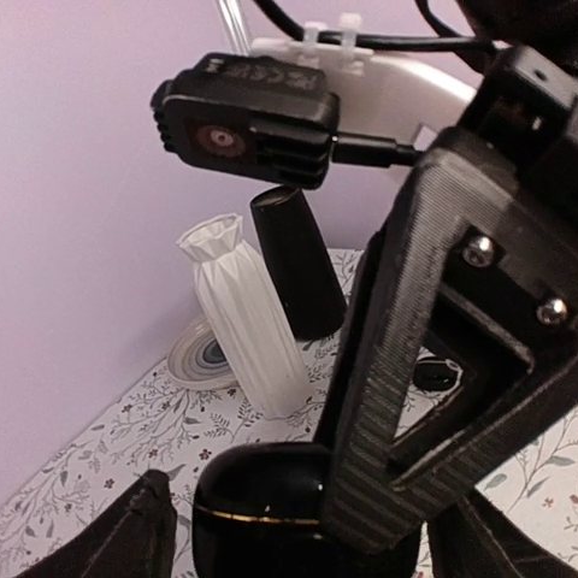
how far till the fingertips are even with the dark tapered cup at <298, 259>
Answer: 0.434 m
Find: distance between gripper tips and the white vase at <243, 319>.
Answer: 0.322 m
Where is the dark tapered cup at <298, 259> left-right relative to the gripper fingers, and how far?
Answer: Left 0.004 m
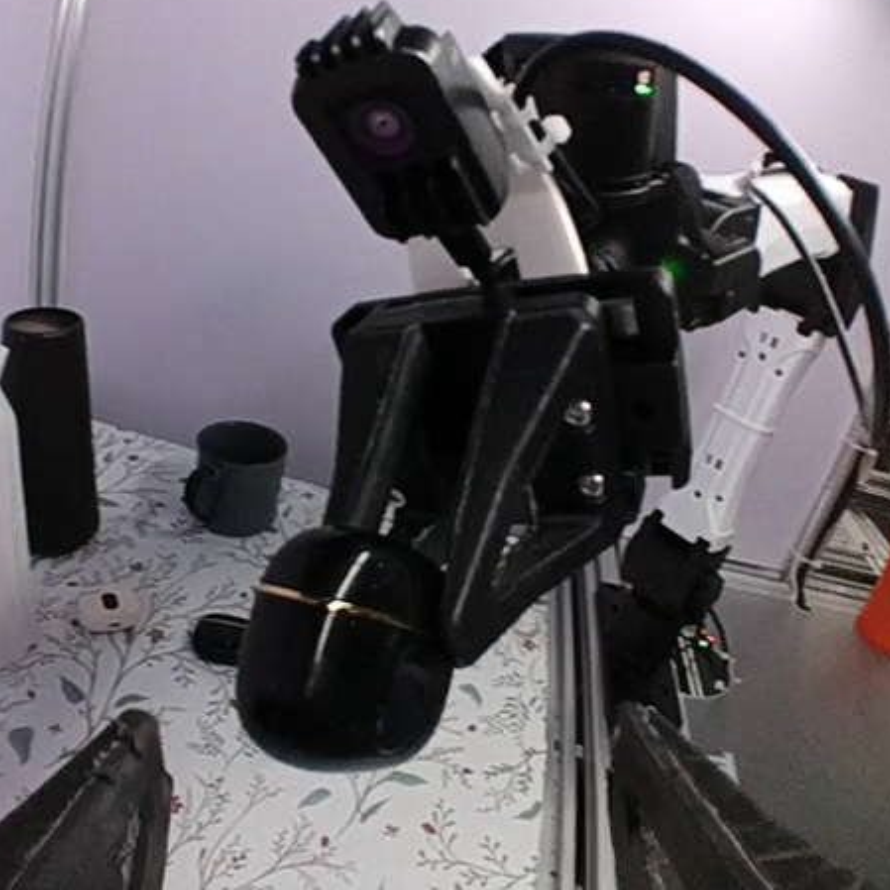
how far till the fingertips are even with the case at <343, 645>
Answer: 0.013 m
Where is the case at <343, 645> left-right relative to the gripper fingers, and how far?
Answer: Left 0.007 m
